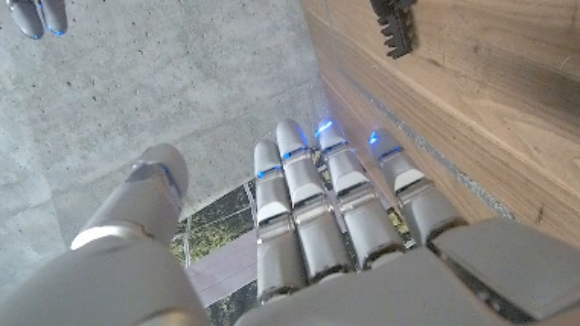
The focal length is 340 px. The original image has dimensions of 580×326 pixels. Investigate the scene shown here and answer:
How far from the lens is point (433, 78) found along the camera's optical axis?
0.383m

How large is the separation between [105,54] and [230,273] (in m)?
0.555

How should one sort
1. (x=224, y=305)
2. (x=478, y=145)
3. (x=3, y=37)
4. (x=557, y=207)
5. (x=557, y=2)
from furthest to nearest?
(x=3, y=37), (x=224, y=305), (x=478, y=145), (x=557, y=207), (x=557, y=2)

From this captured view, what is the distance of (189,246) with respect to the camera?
0.928 m

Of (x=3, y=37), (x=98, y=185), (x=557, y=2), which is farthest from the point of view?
(x=98, y=185)

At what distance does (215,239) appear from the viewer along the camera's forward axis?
0.907 m

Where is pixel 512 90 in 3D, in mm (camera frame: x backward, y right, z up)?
(-267, 181, 54)

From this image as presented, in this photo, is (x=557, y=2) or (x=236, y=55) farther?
(x=236, y=55)

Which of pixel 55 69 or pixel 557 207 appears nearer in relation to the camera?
pixel 557 207

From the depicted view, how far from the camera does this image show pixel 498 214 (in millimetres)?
342

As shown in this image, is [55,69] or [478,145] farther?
[55,69]

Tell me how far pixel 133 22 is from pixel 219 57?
7.83 inches

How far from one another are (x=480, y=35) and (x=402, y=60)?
161 millimetres

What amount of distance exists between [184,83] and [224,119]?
0.133 metres

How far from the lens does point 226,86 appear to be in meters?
0.957

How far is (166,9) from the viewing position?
0.857 m

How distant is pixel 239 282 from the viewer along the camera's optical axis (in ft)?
2.493

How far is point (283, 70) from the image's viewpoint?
0.971 meters

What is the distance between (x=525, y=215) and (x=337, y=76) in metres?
0.581

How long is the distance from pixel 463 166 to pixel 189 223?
842mm

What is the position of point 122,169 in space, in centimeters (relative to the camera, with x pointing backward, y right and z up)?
(-99.9, -45.9, -2.3)

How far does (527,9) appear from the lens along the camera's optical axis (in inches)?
9.01

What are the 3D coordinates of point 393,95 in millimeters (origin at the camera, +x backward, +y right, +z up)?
(-518, 160, 93)
